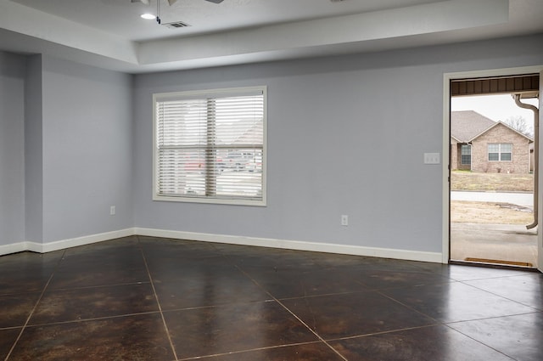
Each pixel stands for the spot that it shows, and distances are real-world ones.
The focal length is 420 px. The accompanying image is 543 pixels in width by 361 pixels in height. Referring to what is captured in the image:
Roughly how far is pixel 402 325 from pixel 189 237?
3.69m

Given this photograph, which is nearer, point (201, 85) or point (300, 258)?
point (300, 258)

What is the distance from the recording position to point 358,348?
2396 mm

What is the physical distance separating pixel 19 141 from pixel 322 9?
3.78 m

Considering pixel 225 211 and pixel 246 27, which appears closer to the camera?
pixel 246 27

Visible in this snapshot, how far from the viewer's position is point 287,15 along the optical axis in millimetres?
4418

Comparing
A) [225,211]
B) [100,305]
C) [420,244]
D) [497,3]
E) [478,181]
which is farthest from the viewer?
[478,181]

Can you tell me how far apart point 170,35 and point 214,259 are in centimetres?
270

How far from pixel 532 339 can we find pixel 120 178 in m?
5.19

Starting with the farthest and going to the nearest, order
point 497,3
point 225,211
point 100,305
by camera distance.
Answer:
point 225,211 → point 497,3 → point 100,305

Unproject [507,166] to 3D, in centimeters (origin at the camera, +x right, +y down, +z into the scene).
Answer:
(695, -42, 1249)

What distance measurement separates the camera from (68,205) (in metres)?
5.26

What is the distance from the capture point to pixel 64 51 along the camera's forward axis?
4785mm

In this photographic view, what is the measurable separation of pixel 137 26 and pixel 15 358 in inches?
145

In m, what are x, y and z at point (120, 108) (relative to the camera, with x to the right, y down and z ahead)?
(-2.13, -1.02, 6.02)

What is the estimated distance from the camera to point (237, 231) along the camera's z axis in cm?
559

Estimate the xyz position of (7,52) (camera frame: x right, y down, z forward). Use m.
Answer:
(-3.01, -1.46, 4.83)

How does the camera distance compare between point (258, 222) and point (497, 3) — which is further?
point (258, 222)

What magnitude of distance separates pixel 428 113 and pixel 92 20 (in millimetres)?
3755

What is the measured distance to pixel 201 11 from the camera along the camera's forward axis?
429 centimetres

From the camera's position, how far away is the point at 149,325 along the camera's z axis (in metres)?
2.74

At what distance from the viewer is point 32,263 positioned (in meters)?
4.43

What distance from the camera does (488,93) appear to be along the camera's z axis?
21.4ft
